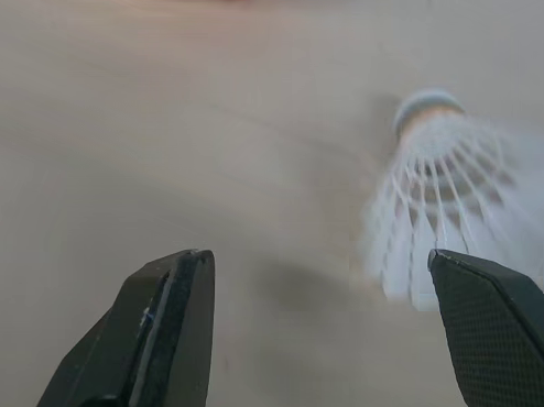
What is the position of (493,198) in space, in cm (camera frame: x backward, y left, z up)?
(-15.6, -8.1, 0.2)

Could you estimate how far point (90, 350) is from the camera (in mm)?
61

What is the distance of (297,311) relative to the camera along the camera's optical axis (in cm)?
11.7

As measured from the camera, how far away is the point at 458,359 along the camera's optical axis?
8.5 centimetres

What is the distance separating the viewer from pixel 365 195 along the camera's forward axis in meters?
0.151

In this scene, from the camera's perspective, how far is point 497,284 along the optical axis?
7.3cm

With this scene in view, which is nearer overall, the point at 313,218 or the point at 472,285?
the point at 472,285

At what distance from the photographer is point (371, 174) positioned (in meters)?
0.157

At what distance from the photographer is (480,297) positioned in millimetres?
77

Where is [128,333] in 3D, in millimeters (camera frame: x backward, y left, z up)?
(-62, 21, -19)

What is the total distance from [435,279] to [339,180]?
0.062 meters

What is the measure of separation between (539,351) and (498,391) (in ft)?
0.045

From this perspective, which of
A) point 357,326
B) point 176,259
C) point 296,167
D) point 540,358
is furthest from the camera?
point 296,167

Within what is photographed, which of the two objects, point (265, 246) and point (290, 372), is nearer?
point (290, 372)

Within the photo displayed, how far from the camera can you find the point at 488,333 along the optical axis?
73mm

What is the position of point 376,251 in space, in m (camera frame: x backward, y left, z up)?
(-0.139, -0.034, -0.016)

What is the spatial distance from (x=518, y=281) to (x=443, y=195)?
0.281 ft

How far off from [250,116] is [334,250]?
0.062 meters

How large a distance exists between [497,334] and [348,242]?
0.229 feet

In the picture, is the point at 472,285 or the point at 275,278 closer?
the point at 472,285

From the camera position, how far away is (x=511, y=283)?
0.240 feet

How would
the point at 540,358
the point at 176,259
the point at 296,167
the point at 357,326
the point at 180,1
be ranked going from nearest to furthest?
the point at 540,358 < the point at 176,259 < the point at 357,326 < the point at 296,167 < the point at 180,1

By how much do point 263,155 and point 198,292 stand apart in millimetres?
81
